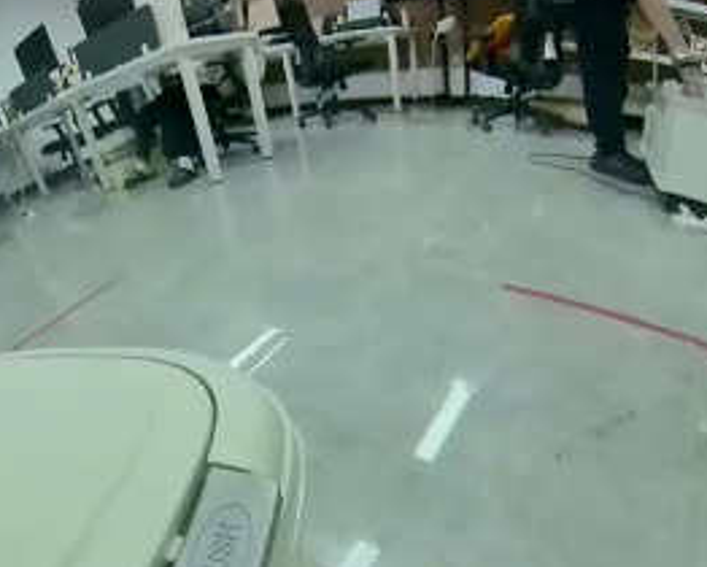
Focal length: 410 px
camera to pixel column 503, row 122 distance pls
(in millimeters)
Approximately 3136 millimeters.
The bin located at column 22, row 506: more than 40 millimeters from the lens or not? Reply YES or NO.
YES.
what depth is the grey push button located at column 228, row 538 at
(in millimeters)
Approximately 107 millimeters.
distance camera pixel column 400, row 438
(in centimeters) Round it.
About 61 centimeters.
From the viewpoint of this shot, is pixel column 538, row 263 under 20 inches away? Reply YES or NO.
NO.
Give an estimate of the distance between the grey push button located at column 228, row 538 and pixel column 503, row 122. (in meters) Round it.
3.49 meters or so.
